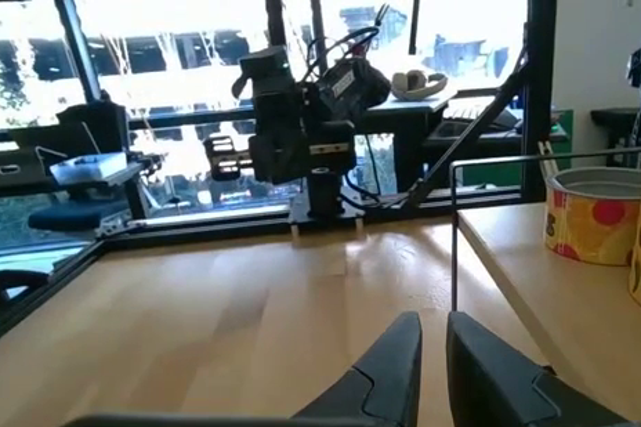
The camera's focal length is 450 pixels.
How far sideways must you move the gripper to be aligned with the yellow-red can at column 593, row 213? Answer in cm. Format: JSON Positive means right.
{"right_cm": 8.7}
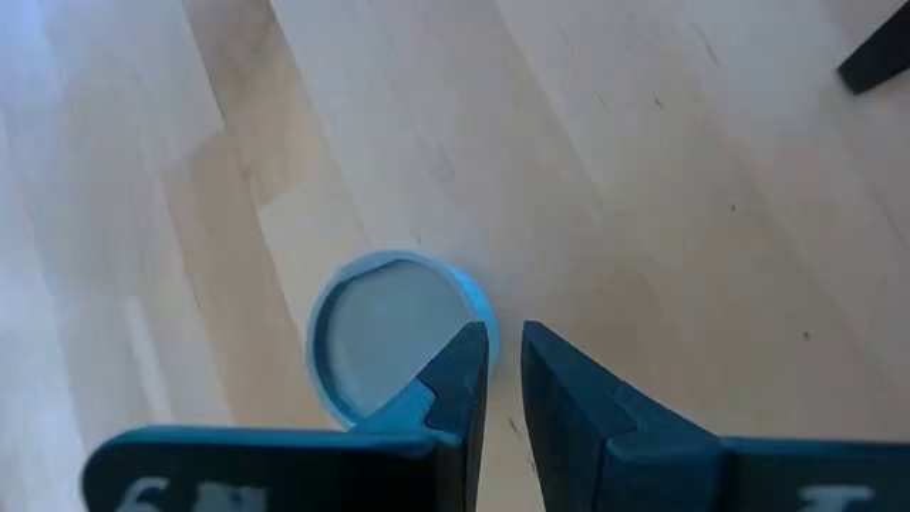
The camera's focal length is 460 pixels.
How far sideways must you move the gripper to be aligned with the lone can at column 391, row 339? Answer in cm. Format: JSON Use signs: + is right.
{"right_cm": -3.3}
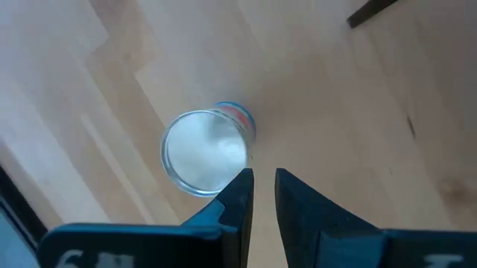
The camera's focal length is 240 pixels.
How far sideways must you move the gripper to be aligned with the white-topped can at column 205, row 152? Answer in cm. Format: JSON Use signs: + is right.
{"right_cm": -3.7}
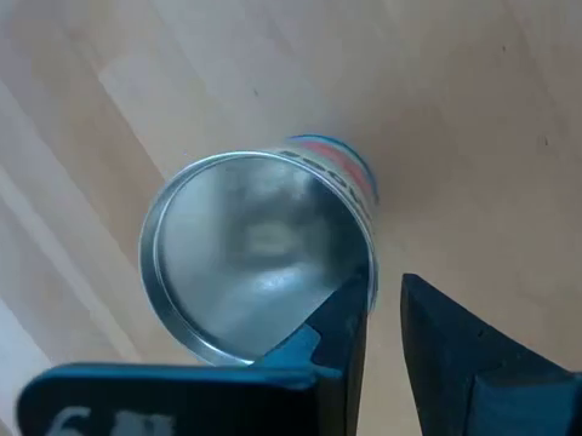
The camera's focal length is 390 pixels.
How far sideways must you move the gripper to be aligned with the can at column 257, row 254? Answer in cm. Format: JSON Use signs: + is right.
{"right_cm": -4.0}
